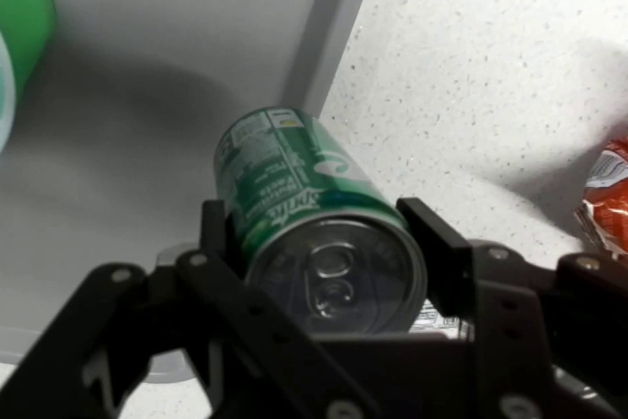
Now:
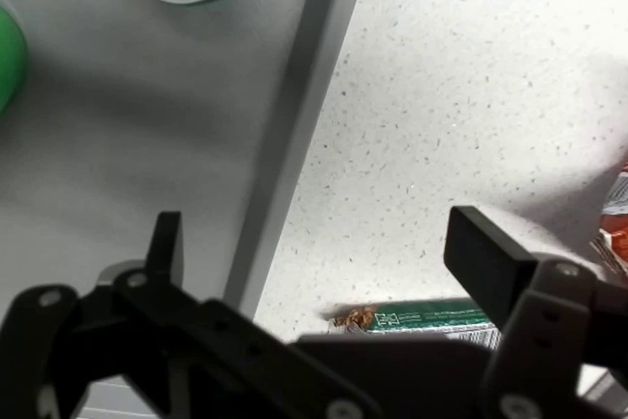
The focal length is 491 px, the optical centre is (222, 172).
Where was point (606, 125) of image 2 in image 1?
[592, 106]
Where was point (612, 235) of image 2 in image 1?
[594, 205]
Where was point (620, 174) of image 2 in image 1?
[603, 152]
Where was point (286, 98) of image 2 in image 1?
[299, 69]
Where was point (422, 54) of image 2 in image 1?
[427, 32]
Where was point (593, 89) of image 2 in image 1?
[582, 72]
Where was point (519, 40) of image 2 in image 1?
[518, 22]
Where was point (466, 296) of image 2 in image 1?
hidden
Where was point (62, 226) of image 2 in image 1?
[79, 187]
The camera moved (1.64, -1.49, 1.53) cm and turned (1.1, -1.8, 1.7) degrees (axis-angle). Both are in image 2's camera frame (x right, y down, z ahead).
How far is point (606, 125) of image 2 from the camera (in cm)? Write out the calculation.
In image 1: (592, 106)
Lens distortion: small
Corrected for the turn = (592, 106) rotated by (-1.1, 1.8, -1.7) degrees = (614, 103)
Disparity in y = 103 - 125 = -22 px
Pixels from centre = 103 - 172 = -69 px
Depth = (focal length * move down - pixels from centre * move ahead) / disparity = (491 * (-1.49) - (-69) * 1.53) / (-22) = (-731.59 - (-105.57)) / (-22) = -626.02 / (-22) = 28.5 cm
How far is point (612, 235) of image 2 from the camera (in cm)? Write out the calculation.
In image 1: (594, 205)
Lens distortion: small
Corrected for the turn = (594, 205) rotated by (-1.1, 1.8, -1.7) degrees = (620, 204)
Disparity in y = 204 - 235 = -31 px
Pixels from centre = 204 - 172 = 32 px
Depth = (focal length * move down - pixels from centre * move ahead) / disparity = (491 * (-1.49) - 32 * 1.53) / (-31) = (-731.59 - 48.96) / (-31) = -780.55 / (-31) = 25.2 cm
